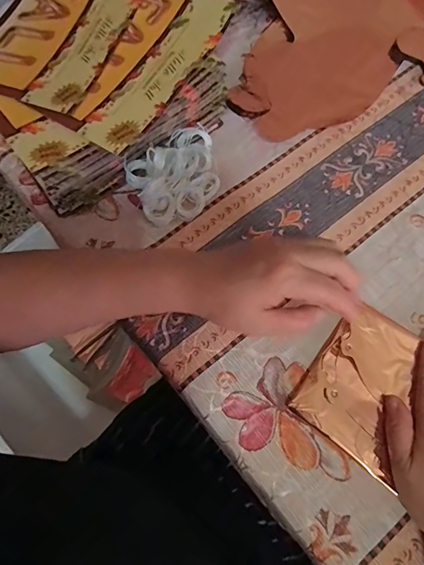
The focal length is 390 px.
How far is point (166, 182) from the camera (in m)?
0.371
